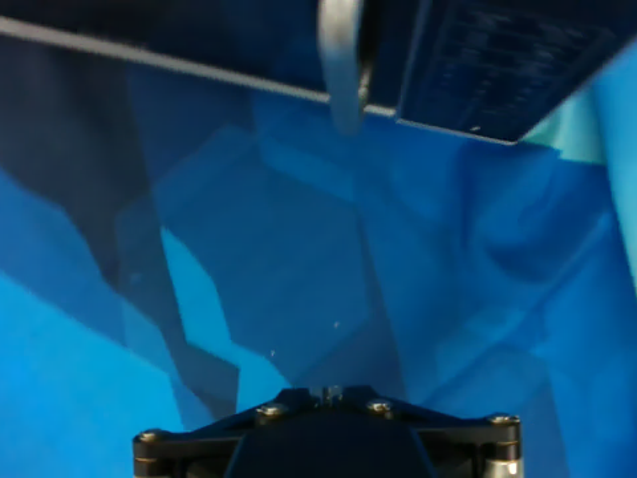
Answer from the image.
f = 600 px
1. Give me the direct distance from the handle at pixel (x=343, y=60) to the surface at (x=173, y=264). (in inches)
roughly 9.6 inches
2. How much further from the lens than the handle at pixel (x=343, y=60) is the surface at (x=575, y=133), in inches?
roughly 7.1 inches
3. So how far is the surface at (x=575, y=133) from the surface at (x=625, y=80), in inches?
roughly 1.8 inches
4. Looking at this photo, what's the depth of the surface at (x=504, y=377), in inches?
roughly 15.7 inches
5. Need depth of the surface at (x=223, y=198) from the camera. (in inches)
roughly 16.5 inches
